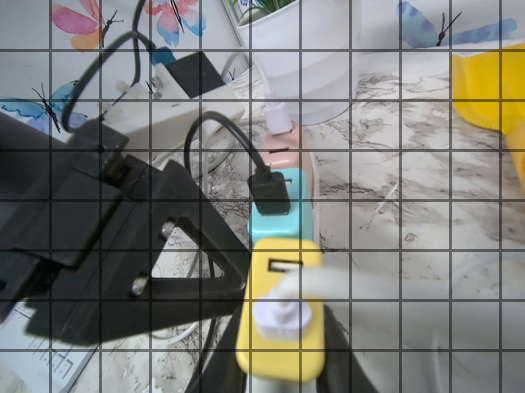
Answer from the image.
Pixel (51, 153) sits 0.09 meters from the camera.
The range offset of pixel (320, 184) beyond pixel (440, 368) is 0.11 meters.
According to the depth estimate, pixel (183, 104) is 0.13 meters from the camera.
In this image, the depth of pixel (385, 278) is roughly 0.13 meters.
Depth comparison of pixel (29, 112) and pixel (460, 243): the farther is pixel (29, 112).
